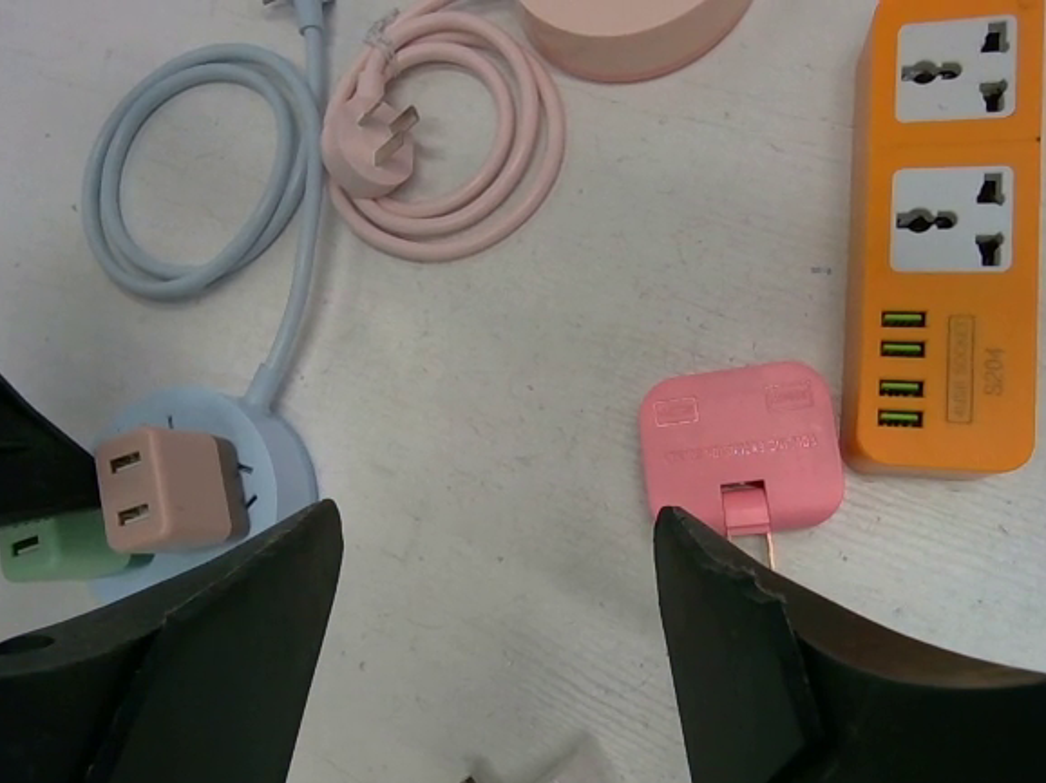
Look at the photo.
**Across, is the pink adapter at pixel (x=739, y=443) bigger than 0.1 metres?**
no

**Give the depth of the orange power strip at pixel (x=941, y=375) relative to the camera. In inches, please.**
It's 8.4 inches away.

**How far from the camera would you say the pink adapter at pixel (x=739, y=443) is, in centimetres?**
Estimated at 24.0 centimetres.

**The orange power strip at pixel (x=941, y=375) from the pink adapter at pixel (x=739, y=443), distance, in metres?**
Somewhere around 0.064 metres.

